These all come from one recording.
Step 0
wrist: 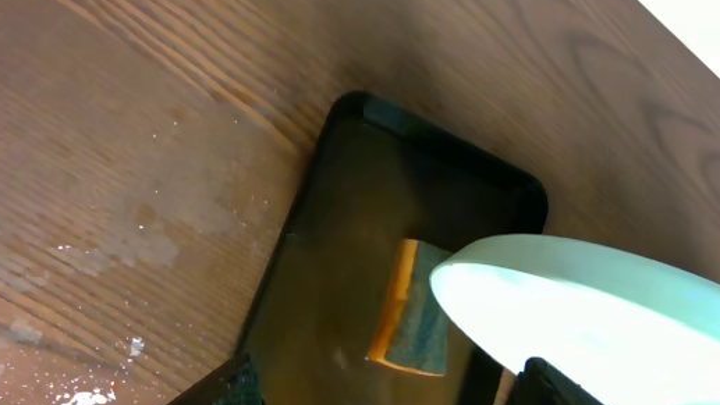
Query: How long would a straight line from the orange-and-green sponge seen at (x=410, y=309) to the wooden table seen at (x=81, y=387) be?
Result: Approx. 21.4 cm
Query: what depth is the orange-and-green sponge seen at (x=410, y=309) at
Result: Approx. 31.8 cm
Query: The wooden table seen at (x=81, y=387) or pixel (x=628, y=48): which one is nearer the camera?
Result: The wooden table seen at (x=81, y=387)
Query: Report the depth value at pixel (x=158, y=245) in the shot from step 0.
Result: Approx. 30.6 cm
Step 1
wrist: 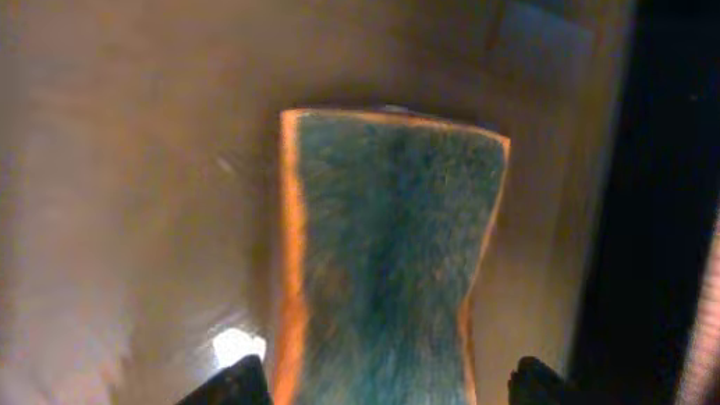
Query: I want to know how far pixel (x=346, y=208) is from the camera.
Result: Approx. 9.5 cm
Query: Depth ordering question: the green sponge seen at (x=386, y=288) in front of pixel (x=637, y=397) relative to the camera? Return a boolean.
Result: True
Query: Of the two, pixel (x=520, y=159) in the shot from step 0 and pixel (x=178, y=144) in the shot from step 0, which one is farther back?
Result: Pixel (x=520, y=159) in the shot from step 0
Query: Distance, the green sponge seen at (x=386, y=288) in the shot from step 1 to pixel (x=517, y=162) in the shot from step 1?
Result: Approx. 5.5 cm
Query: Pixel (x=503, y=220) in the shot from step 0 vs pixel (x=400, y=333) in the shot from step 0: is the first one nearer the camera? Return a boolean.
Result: False
